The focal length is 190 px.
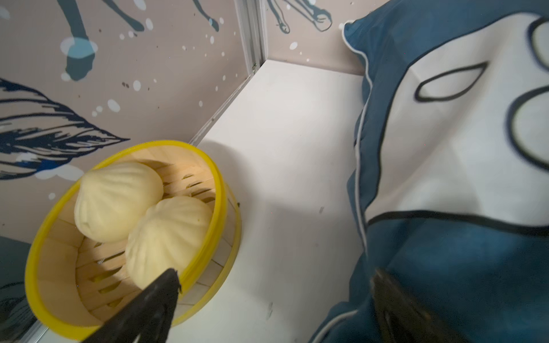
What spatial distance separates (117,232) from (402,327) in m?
0.212

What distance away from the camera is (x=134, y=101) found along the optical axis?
10.17 inches

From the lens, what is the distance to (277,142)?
286mm

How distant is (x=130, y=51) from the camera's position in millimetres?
238

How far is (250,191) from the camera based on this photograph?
24.3 cm

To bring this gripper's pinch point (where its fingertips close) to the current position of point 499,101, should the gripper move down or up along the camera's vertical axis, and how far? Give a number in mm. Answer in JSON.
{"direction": "up", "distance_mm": 78}

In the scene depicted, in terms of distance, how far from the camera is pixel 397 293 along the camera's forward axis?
0.075m

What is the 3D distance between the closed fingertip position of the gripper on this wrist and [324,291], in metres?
0.112

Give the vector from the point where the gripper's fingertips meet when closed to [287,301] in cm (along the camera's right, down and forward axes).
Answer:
(1.3, 6.5, 8.2)

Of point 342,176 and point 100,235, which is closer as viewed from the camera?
point 100,235

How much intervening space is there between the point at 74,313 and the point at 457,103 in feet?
0.932

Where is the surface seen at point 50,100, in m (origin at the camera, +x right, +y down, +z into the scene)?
(-0.218, -0.063, 0.188)

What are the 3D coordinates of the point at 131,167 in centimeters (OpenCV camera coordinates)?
(-14.0, -0.1, 19.0)

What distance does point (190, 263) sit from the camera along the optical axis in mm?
141

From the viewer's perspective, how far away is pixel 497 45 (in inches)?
4.16

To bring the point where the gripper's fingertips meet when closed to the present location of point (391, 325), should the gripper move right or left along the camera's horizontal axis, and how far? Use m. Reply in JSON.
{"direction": "right", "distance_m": 0.050}

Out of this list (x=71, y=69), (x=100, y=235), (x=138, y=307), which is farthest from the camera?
(x=71, y=69)

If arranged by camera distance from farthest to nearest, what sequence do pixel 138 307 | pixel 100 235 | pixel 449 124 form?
1. pixel 100 235
2. pixel 449 124
3. pixel 138 307

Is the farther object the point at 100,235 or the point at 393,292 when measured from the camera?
the point at 100,235

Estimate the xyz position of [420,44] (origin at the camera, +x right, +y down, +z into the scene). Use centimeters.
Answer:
(11.6, -9.1, 15.0)

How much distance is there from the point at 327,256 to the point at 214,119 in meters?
0.323

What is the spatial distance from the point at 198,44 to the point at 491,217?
38.9 cm

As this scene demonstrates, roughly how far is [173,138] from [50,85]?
152 mm

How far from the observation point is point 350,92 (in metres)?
0.333

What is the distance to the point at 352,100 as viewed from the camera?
0.321m

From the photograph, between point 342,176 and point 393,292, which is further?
point 342,176

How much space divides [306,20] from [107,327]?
458 mm
